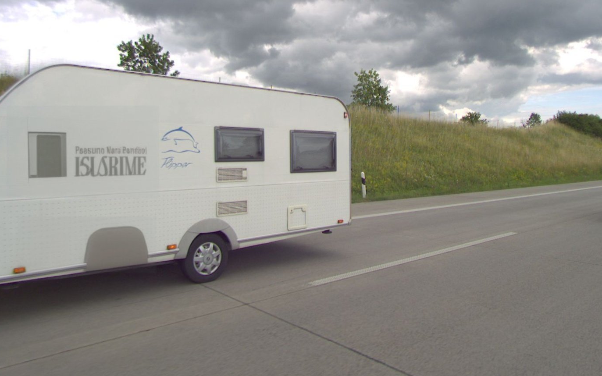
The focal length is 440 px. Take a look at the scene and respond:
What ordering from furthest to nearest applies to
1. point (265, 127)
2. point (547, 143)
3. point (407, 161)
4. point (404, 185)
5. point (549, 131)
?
point (549, 131) → point (547, 143) → point (407, 161) → point (404, 185) → point (265, 127)

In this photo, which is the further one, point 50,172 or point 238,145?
point 238,145

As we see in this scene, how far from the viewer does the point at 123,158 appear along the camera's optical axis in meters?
4.97

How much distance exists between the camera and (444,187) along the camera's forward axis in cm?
2184

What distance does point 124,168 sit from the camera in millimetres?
4940

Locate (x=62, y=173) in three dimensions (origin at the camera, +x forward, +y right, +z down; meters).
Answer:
(4.31, -2.37, -0.14)

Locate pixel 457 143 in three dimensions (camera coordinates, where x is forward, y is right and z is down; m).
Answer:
(36.80, 13.33, -3.64)

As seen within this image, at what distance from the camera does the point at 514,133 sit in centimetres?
5304

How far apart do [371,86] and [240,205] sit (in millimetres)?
41748

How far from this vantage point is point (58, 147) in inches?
167

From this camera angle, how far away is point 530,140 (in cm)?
5268

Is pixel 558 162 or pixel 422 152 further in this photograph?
pixel 558 162

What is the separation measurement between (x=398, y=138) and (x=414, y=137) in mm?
1380

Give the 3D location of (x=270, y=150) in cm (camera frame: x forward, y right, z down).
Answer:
(608, -43, -51)

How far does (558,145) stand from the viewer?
178 ft

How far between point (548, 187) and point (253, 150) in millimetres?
23359

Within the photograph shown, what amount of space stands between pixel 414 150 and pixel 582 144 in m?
46.5

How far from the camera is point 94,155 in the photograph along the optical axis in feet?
14.8

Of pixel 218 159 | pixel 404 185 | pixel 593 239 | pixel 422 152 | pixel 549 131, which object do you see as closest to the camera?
pixel 218 159

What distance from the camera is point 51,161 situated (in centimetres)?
421

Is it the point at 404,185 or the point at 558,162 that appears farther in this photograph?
the point at 558,162

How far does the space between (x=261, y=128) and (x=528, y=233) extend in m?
6.38

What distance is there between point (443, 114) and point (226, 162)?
138ft
